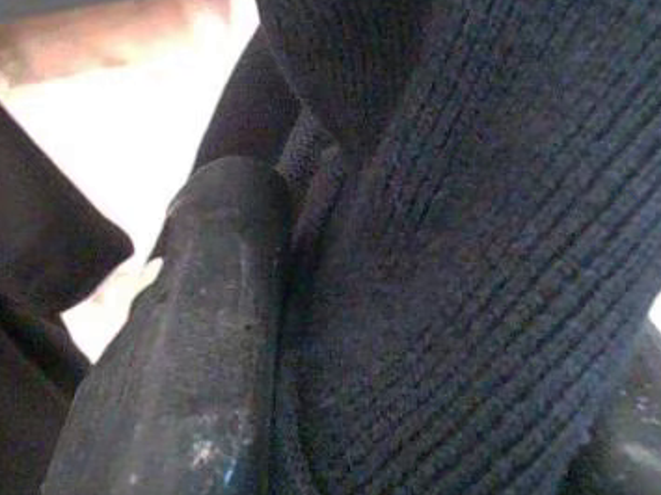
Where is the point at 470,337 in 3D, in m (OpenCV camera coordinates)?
(0.010, 0.007, 0.057)

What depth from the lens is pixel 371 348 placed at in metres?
0.062

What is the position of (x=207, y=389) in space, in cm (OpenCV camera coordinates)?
(-0.9, 1.1, 5.8)

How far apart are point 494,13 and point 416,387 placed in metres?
0.029

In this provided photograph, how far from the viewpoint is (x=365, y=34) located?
67 millimetres

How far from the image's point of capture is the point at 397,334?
6.1 centimetres

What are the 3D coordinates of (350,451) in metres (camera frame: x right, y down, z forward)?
(0.002, 0.016, 0.061)

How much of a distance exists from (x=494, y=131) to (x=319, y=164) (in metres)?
0.034

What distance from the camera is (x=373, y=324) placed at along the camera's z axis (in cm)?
6.3

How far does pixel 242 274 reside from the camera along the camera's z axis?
0.223 ft

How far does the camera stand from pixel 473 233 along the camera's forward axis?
5.8cm

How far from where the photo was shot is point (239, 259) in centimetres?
6.9

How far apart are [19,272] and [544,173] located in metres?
0.386

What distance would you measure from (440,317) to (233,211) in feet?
0.088

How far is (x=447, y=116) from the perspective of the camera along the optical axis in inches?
2.29

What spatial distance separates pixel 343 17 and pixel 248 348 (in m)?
0.030

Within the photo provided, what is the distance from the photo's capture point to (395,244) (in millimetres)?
63
